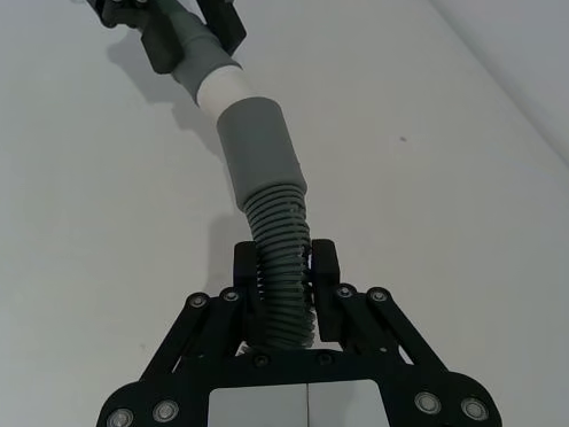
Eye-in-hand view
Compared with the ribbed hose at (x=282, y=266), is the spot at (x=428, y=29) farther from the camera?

Yep

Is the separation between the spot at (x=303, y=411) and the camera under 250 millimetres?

Yep

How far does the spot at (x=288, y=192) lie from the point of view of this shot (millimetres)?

172 millimetres or so.

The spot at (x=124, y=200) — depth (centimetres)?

27.4 centimetres or so.

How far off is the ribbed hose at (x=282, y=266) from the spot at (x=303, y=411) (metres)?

Best guess: 0.067 metres.

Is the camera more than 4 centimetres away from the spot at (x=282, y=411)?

Yep

